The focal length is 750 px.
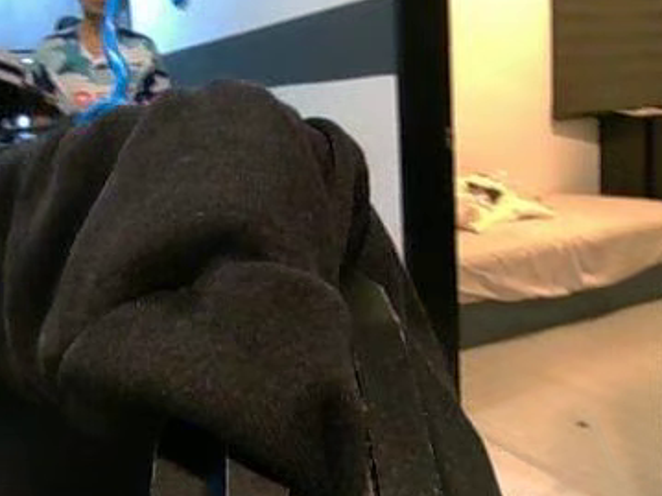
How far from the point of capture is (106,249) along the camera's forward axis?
0.10 m

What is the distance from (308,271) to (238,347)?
0.040 ft

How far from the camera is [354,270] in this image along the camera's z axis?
0.297 ft

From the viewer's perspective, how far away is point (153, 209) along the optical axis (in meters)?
0.10

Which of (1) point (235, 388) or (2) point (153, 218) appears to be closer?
(1) point (235, 388)

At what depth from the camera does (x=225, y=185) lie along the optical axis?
0.295 ft

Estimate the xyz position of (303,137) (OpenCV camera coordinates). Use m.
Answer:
(-0.004, -0.015, 0.098)

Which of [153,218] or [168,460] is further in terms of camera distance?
[153,218]

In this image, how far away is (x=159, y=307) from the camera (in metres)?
0.09

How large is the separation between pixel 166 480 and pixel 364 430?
0.02 metres

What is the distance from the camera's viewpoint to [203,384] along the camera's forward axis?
7.1 cm

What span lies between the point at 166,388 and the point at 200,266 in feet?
0.10

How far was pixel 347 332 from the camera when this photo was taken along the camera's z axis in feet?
0.25

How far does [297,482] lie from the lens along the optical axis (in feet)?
0.23

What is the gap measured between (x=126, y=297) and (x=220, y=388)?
3.0 centimetres

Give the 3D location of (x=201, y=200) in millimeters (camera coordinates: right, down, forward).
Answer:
(-16, -6, 91)

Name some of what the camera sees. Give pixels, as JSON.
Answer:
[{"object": "distant person", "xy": [89, 48]}]
